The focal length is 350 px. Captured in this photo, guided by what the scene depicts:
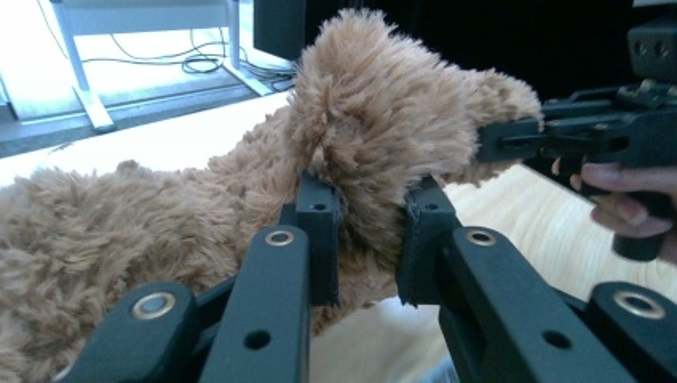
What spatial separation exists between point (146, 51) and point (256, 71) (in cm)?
60.9

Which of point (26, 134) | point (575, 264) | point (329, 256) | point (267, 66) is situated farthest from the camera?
point (267, 66)

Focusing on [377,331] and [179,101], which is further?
[179,101]

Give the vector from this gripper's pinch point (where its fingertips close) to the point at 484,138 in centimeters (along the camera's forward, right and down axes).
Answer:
(8.2, 7.5, -2.5)

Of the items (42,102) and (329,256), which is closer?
(329,256)

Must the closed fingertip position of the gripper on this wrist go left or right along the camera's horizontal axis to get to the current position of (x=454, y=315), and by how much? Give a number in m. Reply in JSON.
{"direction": "right", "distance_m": 0.019}

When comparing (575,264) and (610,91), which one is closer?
(610,91)

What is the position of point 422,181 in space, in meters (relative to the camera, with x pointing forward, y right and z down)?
(0.097, 0.023, -0.003)

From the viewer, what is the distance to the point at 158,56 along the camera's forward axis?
6.465ft

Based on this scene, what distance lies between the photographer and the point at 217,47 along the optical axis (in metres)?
2.101

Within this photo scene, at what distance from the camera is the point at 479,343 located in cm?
6.1

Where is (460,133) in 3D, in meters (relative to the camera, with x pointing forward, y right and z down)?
(0.108, 0.038, -0.018)

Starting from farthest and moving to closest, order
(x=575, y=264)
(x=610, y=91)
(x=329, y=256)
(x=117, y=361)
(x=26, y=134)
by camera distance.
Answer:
(x=26, y=134) > (x=575, y=264) > (x=610, y=91) > (x=329, y=256) > (x=117, y=361)

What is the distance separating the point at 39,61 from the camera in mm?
1522

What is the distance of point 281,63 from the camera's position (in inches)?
80.96

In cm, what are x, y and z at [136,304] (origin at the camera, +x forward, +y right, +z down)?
(5.6, -3.3, 1.8)

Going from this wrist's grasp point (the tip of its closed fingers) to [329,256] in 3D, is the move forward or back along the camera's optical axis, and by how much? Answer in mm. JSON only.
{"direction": "back", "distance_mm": 26}

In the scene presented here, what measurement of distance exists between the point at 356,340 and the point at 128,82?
1.950 m

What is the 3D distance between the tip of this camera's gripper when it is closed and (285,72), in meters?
2.086

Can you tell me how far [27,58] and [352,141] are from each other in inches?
79.68

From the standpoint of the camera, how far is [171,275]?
0.345 ft

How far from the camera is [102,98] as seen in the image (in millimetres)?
1594

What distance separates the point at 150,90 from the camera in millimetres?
1718

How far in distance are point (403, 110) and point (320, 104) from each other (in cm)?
2.3

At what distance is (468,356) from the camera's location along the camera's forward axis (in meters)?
0.060

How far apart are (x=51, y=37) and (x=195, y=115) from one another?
1.631 meters

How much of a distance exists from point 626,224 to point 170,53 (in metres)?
2.283
